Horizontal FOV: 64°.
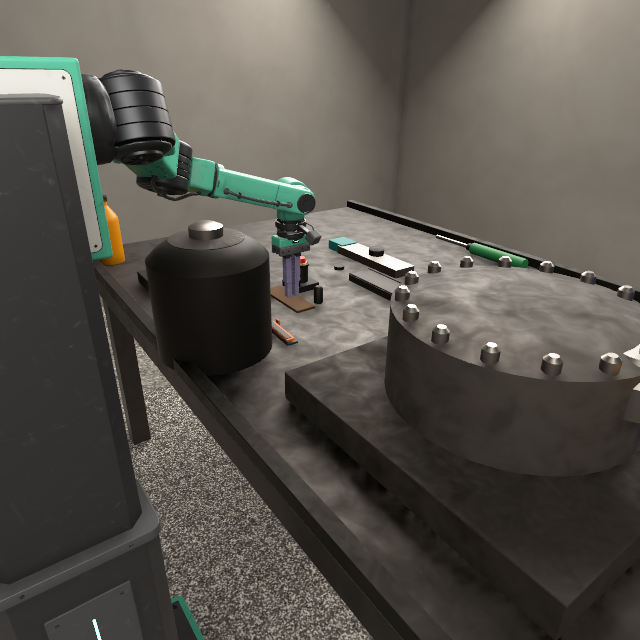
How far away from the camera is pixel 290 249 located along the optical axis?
1.138 meters

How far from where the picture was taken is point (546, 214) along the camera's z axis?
10.859ft

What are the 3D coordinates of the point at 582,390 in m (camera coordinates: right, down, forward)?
(0.342, 0.092, 0.661)

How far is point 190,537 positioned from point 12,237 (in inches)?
57.91

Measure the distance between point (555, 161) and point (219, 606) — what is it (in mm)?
3058

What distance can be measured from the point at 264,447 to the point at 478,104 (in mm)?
3405

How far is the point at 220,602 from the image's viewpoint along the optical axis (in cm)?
146.1

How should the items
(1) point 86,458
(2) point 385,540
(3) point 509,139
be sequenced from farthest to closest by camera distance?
(3) point 509,139, (2) point 385,540, (1) point 86,458

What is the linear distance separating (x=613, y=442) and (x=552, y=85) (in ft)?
9.889

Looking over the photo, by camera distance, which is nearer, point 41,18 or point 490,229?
point 41,18

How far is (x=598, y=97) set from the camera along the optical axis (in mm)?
2878

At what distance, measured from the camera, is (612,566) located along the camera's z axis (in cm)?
60.0

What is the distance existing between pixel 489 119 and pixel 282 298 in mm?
2757

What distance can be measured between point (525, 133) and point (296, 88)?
5.116ft

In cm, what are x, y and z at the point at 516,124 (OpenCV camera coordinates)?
(128.8, -128.2, 332.5)

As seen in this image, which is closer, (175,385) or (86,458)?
(86,458)

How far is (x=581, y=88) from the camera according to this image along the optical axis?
2.941m

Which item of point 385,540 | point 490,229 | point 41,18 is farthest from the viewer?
point 490,229

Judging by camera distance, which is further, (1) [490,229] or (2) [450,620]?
(1) [490,229]

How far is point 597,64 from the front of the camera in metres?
2.840

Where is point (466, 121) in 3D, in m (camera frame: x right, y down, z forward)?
(1.049, -1.422, 3.632)

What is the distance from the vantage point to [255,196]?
985mm

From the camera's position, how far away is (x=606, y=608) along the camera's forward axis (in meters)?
0.610
